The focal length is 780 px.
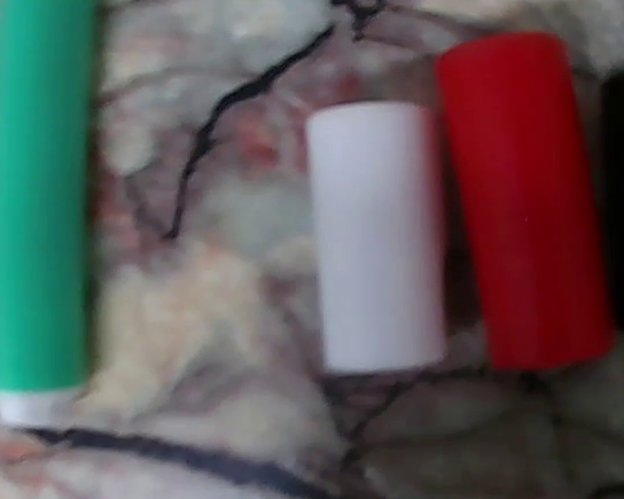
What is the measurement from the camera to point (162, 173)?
0.110 metres

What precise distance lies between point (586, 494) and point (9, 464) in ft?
0.298

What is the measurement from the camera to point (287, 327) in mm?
106

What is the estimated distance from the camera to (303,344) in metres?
0.105

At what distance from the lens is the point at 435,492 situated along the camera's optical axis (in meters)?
0.101

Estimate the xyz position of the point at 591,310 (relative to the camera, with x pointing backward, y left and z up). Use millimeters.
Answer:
(-83, -32, -7)

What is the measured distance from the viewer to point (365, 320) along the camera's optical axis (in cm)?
9.0

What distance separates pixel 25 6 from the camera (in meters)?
0.101

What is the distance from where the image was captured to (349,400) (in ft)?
0.340

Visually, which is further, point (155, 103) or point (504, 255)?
point (155, 103)

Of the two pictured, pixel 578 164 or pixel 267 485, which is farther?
pixel 267 485

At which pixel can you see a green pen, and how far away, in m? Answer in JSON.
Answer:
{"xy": [47, 90], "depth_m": 0.103}

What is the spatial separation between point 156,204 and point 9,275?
2.4 cm

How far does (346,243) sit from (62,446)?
6.0cm

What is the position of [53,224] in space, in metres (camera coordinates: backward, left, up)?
(-0.104, 0.036, 0.004)

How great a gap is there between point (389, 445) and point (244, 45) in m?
0.059

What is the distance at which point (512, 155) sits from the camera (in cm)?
8.3
